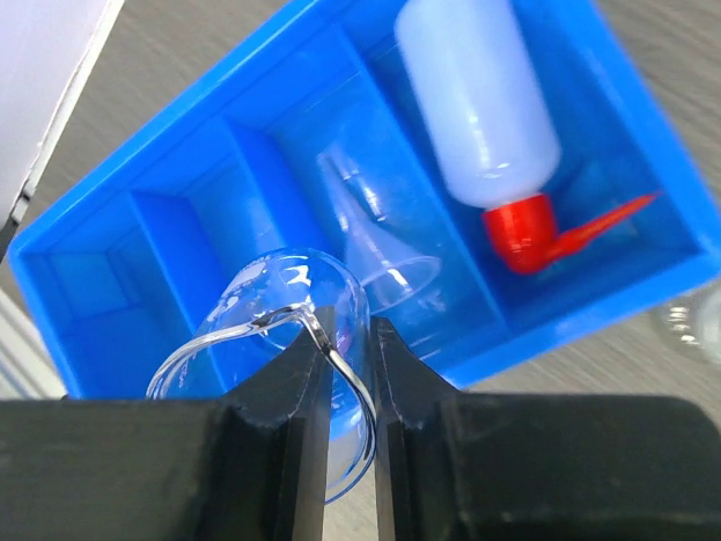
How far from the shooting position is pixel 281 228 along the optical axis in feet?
0.836

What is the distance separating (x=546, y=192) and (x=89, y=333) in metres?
0.307

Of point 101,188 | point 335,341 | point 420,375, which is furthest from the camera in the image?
point 101,188

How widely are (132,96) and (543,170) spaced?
313mm

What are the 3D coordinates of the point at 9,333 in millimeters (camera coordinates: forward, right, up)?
(419, -328, -59)

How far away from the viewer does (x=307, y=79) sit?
10.40 inches

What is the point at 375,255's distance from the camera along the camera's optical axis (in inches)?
11.58

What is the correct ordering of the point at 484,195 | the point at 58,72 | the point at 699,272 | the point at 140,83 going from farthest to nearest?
1. the point at 58,72
2. the point at 140,83
3. the point at 484,195
4. the point at 699,272

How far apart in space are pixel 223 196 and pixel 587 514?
1.069ft

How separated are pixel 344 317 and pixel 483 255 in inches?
6.12

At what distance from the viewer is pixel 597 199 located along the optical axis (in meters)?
0.250

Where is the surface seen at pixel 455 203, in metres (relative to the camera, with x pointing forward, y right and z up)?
(0.258, 0.054, 0.038)

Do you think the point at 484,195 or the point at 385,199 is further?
the point at 385,199

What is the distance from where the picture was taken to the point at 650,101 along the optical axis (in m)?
0.171

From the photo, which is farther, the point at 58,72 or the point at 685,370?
the point at 58,72

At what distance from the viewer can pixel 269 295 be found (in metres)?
0.137

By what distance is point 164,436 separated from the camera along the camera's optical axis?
1.27 inches

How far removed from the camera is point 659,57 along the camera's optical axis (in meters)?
0.238

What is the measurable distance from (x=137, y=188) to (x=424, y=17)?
198 millimetres

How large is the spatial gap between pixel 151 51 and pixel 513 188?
0.296m

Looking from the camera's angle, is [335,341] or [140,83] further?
[140,83]

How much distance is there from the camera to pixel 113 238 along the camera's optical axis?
33.5 centimetres

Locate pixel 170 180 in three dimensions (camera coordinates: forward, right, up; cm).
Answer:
(29.7, -12.5, 6.0)
